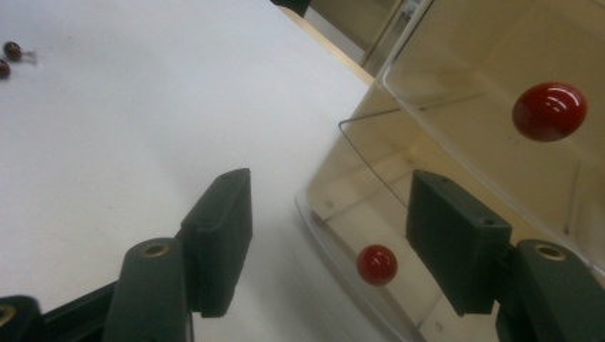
How far does the surface at (350, 214) sit from the small red round knob @ (375, 264)? Roughly is fine. It comes to 7 cm.
Depth to the surface at (87, 264), please. Roughly is fine. I'd say 14 cm.
what depth is the small red round knob @ (375, 264) at
Roughly is fine. That's 13 cm.
Could you figure out which of the surface at (350, 214) and the surface at (56, 301) is farther away? The farther one is the surface at (350, 214).
what is distance of the surface at (20, 211) to the camera
Roughly is fine. That's 14 cm.
Is the surface at (280, 270) set back farther from the camera than the surface at (517, 84)? Nope.
I want to know how far the surface at (50, 134) is from the camera. Roughly is fine. Roughly 18 cm from the viewpoint.
I want to know how far the surface at (517, 84) is from the surface at (280, 270). Roughly is fine. Around 22 cm, point to point.
